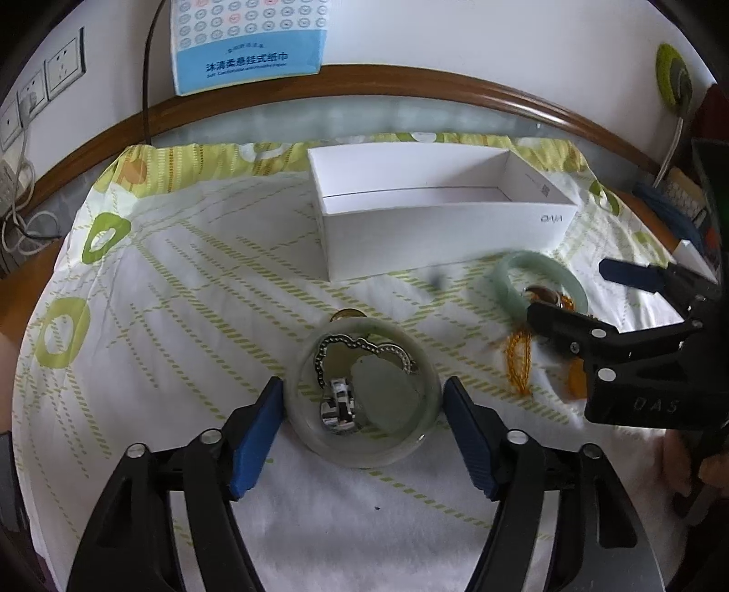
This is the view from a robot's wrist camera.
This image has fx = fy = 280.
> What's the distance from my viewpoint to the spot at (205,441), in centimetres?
6.8 centimetres
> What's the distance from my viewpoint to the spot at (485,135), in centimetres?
30.6 centimetres
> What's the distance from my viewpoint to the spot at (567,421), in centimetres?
10.9 centimetres
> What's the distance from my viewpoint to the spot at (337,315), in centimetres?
14.4 centimetres
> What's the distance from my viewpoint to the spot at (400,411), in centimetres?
11.3 centimetres
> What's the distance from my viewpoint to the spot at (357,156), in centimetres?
18.9 centimetres
